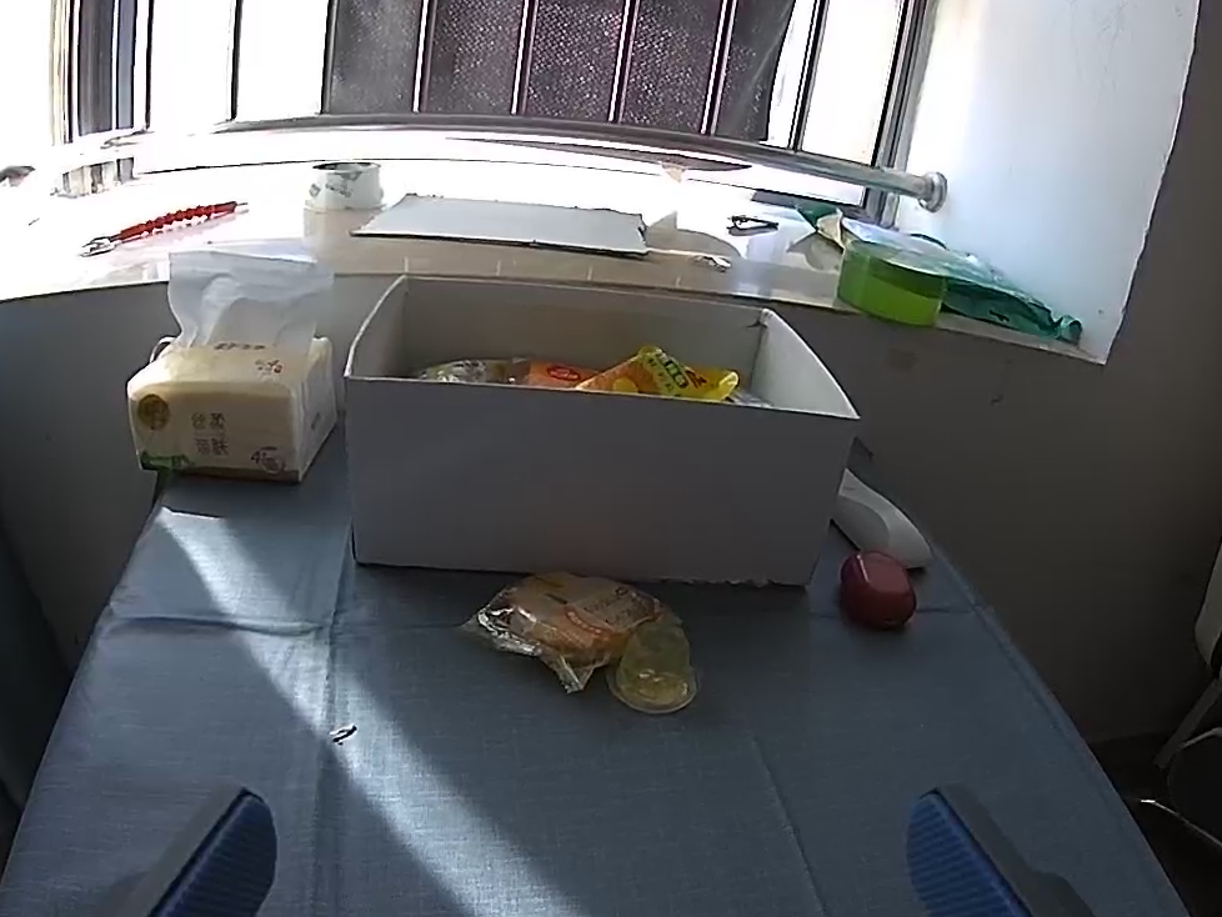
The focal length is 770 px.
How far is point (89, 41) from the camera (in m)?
0.71
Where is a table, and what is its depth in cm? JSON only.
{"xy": [561, 868], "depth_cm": 30.4}
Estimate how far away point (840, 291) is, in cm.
64.9
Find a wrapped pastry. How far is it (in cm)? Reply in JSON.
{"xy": [567, 615], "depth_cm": 39.3}
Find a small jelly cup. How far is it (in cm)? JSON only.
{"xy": [655, 669], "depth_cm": 39.2}
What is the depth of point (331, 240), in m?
0.63
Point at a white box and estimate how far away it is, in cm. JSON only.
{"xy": [599, 481], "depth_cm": 42.1}
